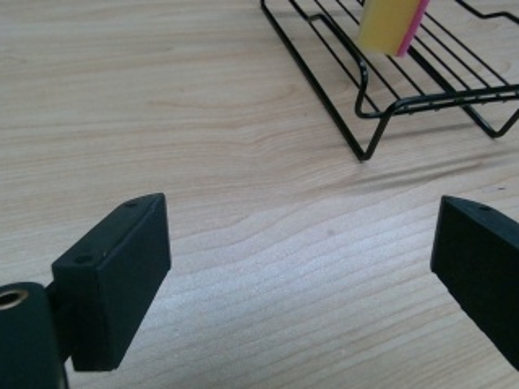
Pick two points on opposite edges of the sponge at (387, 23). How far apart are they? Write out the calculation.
Real size ≈ 3.3 cm
Edge pixels: (360, 18), (416, 29)
Size in the image = sqrt((416 - 360)^2 + (29 - 18)^2) = 57 px
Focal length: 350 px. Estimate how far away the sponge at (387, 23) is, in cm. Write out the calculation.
Depth = focal length * real size / size in the image = 350 * 3.3 / 57 = 20.3 cm
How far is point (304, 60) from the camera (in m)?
0.26
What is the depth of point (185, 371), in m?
0.13
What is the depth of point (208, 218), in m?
0.17
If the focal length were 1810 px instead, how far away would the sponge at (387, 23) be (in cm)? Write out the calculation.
Depth = focal length * real size / size in the image = 1810 * 3.3 / 57 = 104.8 cm
